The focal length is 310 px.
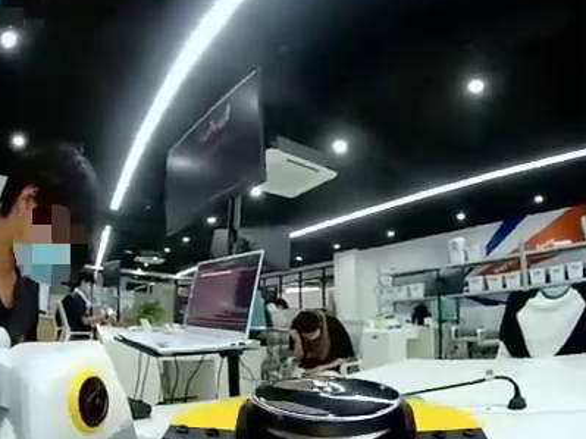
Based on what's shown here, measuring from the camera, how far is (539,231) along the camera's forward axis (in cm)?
390.2

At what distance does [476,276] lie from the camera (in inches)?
178.23

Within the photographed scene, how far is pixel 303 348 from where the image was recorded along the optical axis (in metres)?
2.16

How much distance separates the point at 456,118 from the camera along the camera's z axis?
9.477 feet

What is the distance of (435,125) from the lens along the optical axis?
306.2cm

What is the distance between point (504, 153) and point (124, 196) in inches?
216.62

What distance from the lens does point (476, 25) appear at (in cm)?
175.7

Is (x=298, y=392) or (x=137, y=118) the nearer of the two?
(x=298, y=392)

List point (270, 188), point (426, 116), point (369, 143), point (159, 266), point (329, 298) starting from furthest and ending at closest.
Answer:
point (159, 266) → point (329, 298) → point (270, 188) → point (369, 143) → point (426, 116)

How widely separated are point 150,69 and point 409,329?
4.08m

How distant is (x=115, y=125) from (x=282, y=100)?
1925 millimetres

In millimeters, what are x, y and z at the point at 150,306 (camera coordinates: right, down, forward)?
(-1541, 867, 2976)

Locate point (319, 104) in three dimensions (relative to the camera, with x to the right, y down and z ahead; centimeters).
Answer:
(24.1, -115.8, 297.0)

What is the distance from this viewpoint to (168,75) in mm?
2009

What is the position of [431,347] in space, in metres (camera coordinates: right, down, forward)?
(1.878, 1.721, 3.678)

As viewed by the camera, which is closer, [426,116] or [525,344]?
[525,344]

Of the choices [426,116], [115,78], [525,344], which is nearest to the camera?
[525,344]

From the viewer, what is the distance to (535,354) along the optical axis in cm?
79.1

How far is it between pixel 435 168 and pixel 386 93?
1.63 metres

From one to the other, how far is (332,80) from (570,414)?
2859mm

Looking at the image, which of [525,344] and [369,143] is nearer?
[525,344]

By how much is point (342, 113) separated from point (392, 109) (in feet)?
1.69

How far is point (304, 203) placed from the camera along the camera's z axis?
512.0cm
